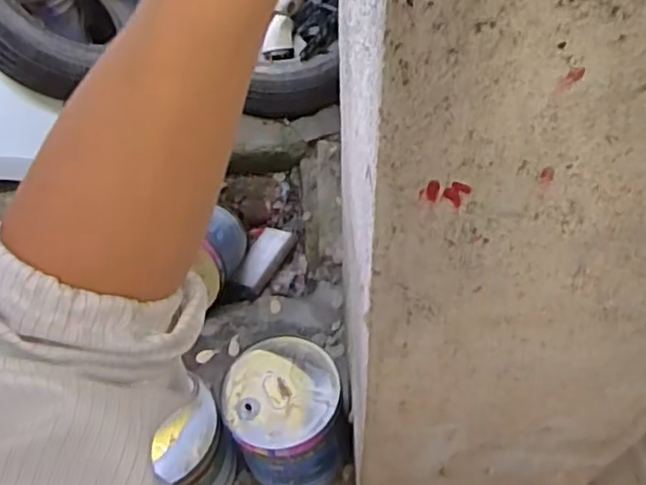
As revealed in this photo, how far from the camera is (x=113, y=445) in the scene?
0.258m

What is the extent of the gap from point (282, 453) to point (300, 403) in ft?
0.344

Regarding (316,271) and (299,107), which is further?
(299,107)

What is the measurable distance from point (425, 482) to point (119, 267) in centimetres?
117.4

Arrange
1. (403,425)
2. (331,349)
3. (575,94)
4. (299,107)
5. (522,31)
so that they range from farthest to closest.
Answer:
(299,107) > (331,349) > (403,425) > (575,94) > (522,31)

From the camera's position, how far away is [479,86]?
0.456 metres

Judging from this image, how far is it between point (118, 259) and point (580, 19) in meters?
0.323

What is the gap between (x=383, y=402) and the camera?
94.0 cm

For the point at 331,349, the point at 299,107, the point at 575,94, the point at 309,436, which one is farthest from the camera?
the point at 299,107

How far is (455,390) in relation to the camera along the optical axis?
3.044 ft

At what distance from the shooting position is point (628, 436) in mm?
1135

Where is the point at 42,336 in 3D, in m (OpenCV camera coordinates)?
(-0.112, 0.037, 0.268)

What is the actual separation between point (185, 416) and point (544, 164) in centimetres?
107.5

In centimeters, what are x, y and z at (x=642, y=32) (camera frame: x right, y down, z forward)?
(21.4, -14.0, 42.3)

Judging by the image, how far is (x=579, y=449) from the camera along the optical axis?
119.2 cm

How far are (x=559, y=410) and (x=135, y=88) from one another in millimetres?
951

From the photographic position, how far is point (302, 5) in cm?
209.1

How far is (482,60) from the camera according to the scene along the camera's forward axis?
43.7 centimetres

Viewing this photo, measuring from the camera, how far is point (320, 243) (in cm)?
205.4

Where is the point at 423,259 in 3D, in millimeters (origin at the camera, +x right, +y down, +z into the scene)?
(99, 17, 643)

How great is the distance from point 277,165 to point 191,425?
3.403 feet

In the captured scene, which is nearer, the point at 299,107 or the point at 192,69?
the point at 192,69

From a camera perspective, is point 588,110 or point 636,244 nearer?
point 588,110
